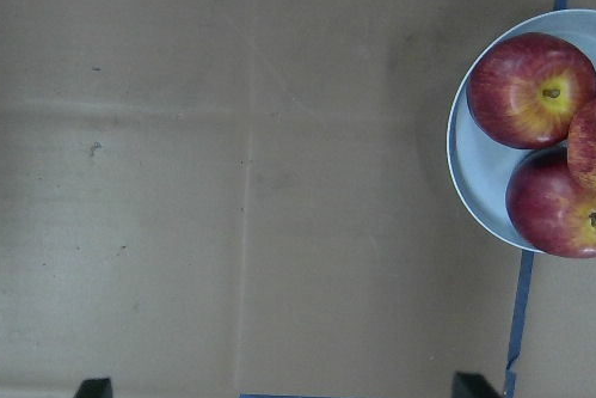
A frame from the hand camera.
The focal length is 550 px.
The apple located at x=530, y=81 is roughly 7 centimetres across.
